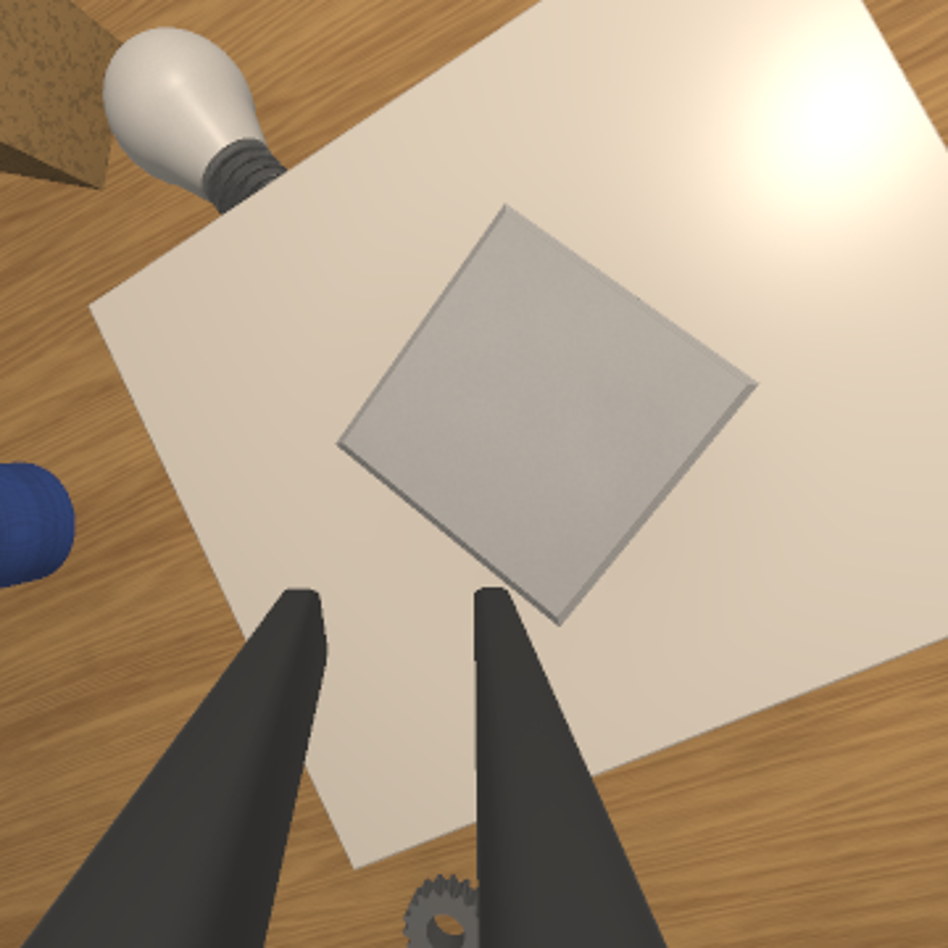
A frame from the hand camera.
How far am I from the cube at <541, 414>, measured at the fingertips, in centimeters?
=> 4.1 centimeters.
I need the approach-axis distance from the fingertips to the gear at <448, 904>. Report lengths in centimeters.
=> 5.4 centimeters.
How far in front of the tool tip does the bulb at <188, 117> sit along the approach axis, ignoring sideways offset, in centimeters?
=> 16.2 centimeters.
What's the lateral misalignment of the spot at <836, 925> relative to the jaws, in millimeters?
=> Right by 124 millimeters.
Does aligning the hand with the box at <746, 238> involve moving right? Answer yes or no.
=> Yes.
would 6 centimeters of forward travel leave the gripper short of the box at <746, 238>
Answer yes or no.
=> Yes.
